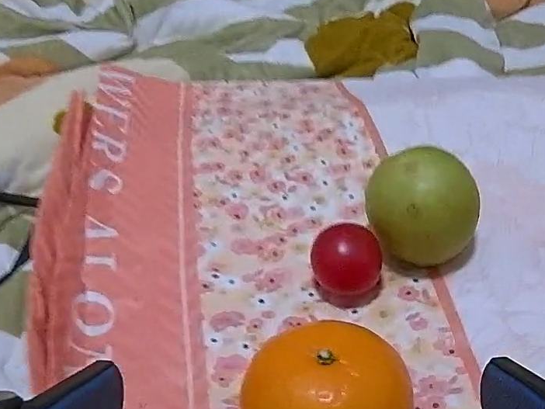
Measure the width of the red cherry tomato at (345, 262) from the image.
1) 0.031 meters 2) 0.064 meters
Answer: 1
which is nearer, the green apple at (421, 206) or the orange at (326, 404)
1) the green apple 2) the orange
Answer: 2
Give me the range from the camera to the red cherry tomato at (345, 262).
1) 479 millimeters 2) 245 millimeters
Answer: 2
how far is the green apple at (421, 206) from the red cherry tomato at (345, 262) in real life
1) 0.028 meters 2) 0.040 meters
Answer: 2
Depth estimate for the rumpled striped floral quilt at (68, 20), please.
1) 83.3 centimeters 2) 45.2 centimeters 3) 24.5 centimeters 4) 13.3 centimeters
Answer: 1
